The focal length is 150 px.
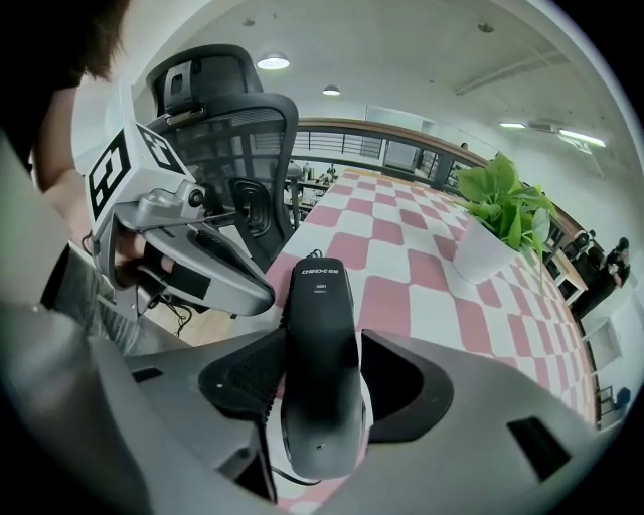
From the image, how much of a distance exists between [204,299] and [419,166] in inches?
253.91

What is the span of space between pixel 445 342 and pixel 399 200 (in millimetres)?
404

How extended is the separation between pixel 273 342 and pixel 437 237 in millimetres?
372

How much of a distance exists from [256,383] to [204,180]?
1.844 feet

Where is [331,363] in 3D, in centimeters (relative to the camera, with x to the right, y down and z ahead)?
(0.8, 7.9, 9.7)

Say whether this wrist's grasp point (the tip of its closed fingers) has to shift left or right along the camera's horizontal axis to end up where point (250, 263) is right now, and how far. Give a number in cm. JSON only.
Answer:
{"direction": "left", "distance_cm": 6.0}

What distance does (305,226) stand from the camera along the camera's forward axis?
28.8 centimetres

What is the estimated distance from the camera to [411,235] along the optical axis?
288 mm

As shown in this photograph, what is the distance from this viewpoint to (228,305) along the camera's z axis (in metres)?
0.097

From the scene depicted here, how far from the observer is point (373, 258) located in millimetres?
236

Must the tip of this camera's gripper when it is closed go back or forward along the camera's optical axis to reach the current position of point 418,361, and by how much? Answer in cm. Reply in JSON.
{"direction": "back", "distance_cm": 5.2}

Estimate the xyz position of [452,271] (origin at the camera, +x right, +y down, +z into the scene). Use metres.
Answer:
(0.237, 0.028, 0.222)

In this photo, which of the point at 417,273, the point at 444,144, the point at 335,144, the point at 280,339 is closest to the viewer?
the point at 280,339

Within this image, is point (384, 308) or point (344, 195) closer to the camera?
point (384, 308)

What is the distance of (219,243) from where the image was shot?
12.8 cm

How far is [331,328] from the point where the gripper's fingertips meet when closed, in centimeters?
1.6

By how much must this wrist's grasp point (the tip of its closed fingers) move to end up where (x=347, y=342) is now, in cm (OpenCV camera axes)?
(2.7, 1.3, -0.2)

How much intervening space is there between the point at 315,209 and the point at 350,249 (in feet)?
0.483

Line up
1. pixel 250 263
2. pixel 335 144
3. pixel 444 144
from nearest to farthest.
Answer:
pixel 250 263
pixel 444 144
pixel 335 144

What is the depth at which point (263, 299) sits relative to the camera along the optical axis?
0.108 metres

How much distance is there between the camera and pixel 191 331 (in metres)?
0.926

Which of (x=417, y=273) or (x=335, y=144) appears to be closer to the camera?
(x=417, y=273)

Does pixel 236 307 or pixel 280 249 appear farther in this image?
pixel 280 249

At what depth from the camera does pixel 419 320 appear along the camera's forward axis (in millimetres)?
162

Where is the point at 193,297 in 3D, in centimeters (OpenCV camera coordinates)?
(-8.7, 2.8, 8.4)

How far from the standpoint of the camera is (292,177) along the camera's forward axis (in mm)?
662

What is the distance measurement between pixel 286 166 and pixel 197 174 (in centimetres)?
28.6
